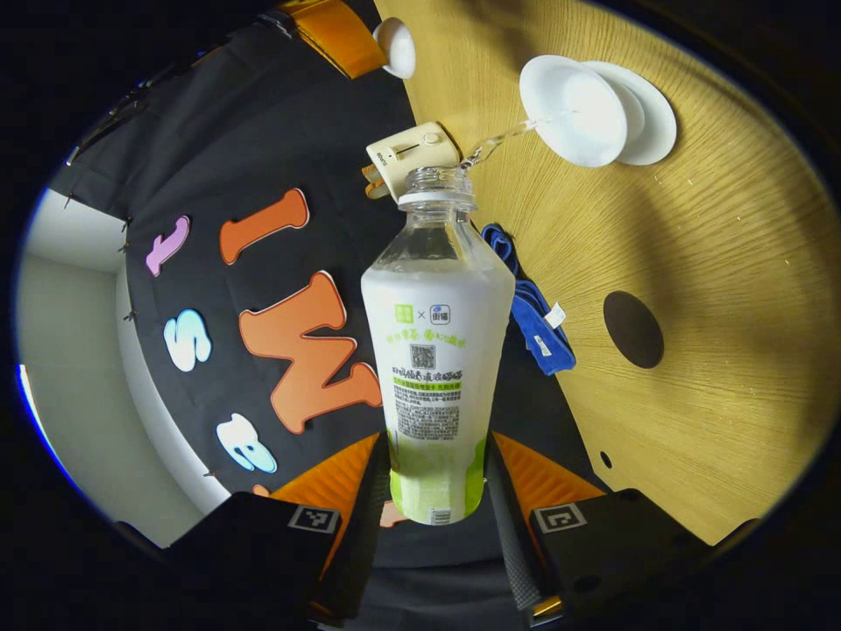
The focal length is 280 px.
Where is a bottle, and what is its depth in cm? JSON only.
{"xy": [439, 281], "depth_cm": 8.8}
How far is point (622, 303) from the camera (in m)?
0.26
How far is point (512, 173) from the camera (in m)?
0.34
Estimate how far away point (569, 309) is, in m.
0.41
